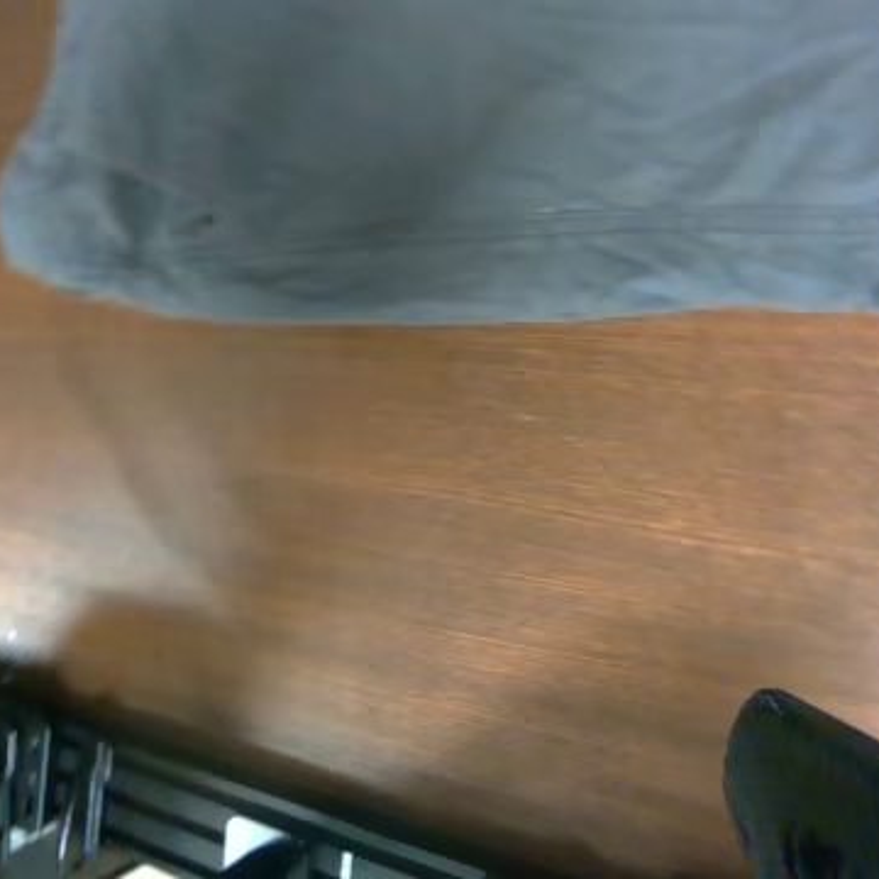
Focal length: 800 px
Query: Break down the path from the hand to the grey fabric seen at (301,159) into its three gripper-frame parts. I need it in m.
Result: Left by 0.033 metres / up by 0.033 metres / forward by 0.349 metres.
